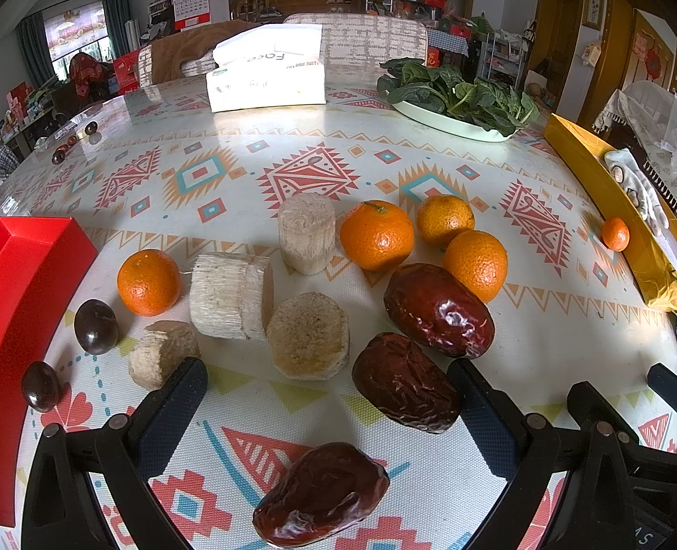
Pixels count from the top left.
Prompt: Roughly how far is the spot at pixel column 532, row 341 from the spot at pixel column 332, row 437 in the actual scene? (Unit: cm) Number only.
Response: 11

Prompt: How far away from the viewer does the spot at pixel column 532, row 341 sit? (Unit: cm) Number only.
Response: 12

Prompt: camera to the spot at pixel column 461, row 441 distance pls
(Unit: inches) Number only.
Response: 4

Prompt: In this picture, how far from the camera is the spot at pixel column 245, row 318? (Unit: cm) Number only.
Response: 10

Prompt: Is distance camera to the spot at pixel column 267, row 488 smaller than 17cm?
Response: yes

